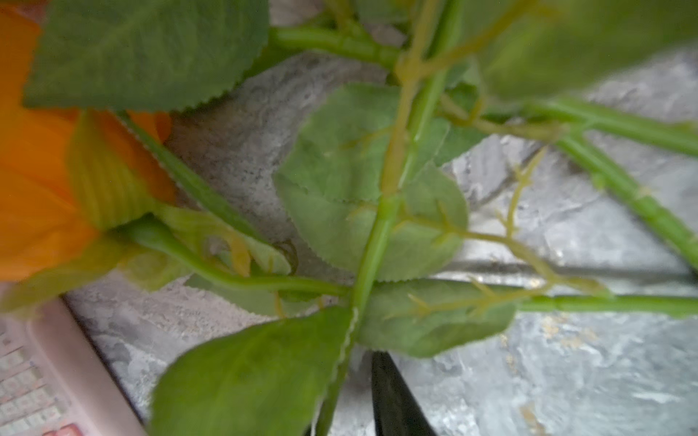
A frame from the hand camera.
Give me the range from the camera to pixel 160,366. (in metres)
0.108 metres.
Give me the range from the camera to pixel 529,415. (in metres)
0.089 metres.
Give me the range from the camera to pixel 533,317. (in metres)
0.081 metres.
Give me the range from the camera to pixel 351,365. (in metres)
0.094 metres.
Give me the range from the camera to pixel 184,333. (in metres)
0.102 metres.
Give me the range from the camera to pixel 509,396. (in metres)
0.089 metres.
